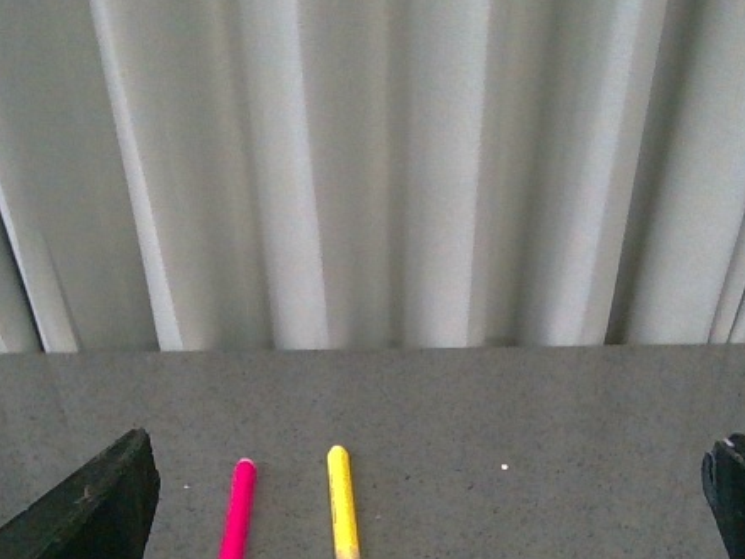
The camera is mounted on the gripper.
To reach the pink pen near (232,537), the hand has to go left.
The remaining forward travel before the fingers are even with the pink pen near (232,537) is 9 inches.
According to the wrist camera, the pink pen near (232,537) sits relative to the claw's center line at 11 inches down.
